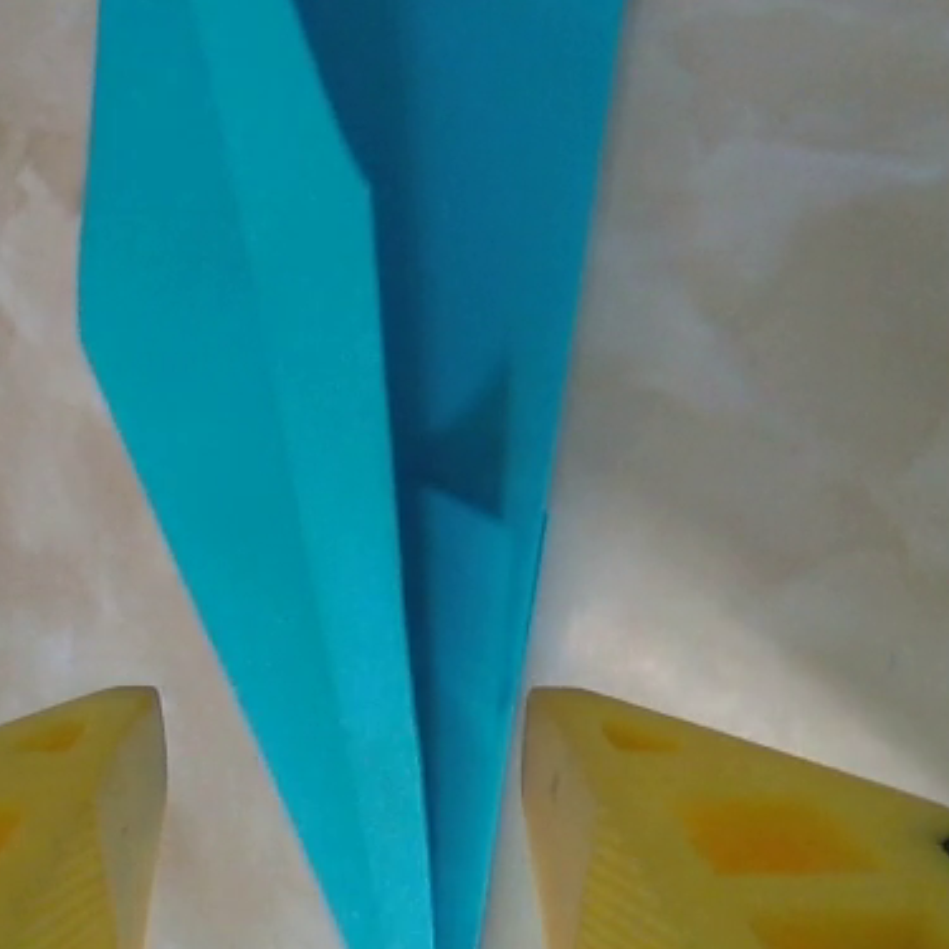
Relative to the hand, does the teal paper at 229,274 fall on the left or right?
Left, as far as I can tell.
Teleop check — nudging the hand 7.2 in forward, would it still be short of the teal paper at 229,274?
No.
